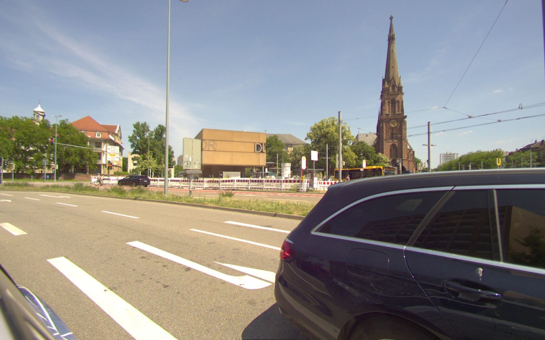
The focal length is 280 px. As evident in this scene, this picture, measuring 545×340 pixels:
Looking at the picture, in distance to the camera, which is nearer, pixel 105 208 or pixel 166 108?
pixel 105 208

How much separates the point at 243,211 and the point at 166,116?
30.2 ft

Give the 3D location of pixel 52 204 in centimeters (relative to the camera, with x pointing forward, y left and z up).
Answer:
(1441, 1100, -179)

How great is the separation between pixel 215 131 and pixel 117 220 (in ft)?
99.5

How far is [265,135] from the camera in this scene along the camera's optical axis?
135 ft

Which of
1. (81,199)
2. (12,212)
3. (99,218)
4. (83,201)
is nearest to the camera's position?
(99,218)

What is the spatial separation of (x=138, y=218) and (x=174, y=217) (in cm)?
119

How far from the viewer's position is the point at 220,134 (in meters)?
38.7

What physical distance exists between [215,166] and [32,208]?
28.1 metres

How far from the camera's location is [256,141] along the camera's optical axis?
133 ft

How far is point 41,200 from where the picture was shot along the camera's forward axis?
17.3 meters

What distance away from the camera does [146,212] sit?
11.2 metres

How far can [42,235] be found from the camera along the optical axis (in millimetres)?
6954

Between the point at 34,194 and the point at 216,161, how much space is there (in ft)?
65.3

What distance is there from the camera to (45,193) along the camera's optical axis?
2306 centimetres

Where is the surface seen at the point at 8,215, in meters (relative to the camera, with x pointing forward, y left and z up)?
(10.56, 9.69, -1.70)

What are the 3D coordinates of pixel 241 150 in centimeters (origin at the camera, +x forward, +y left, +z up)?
(3975, 376, 260)

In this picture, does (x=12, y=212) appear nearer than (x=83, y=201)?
Yes

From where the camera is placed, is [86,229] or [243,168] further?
[243,168]

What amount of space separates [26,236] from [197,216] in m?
4.44

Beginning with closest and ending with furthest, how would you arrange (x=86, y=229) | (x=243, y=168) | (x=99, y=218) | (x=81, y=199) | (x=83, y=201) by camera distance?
(x=86, y=229), (x=99, y=218), (x=83, y=201), (x=81, y=199), (x=243, y=168)

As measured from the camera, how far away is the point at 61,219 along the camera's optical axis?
31.4ft

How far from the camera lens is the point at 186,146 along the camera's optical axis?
48.7 feet
